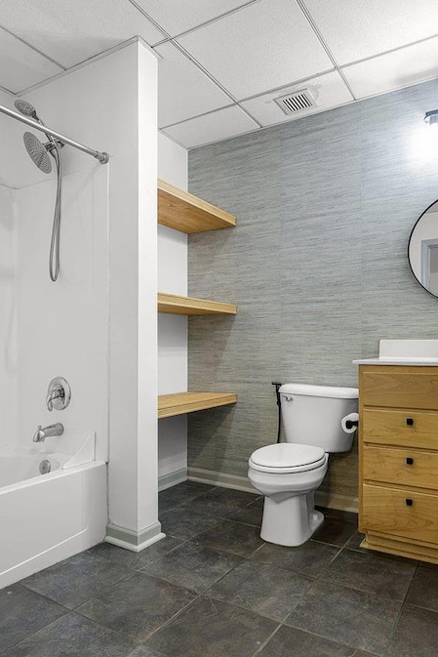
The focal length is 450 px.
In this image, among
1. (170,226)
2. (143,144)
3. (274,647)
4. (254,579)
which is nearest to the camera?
(274,647)

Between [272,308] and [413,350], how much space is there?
2.92 feet

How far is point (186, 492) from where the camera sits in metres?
2.91

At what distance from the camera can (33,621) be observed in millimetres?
1543

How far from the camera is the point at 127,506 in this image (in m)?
2.16

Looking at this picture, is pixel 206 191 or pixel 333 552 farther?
pixel 206 191

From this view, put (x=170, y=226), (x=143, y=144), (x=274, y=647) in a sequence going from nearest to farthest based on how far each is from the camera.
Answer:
(x=274, y=647), (x=143, y=144), (x=170, y=226)

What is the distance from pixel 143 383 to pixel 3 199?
54.6 inches

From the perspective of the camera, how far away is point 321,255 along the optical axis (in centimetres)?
270

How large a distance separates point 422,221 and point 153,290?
1.47 metres

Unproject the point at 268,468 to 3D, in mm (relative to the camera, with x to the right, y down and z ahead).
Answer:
(231, 644, 2059)

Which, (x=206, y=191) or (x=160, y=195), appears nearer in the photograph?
(x=160, y=195)

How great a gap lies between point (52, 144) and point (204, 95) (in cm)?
89

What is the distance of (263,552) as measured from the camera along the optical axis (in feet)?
6.72

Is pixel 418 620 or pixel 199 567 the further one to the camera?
pixel 199 567

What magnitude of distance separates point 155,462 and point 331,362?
45.2 inches

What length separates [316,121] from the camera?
9.06 feet

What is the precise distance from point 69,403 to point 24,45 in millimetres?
1759

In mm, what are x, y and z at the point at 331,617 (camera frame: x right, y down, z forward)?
(392, 1008, 1533)

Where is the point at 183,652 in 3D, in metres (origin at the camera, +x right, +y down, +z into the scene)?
(-0.11, 1.00, 1.37)

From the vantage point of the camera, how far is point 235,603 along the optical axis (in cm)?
163

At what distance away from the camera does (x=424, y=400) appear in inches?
75.3

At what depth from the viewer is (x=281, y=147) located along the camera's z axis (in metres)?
2.88
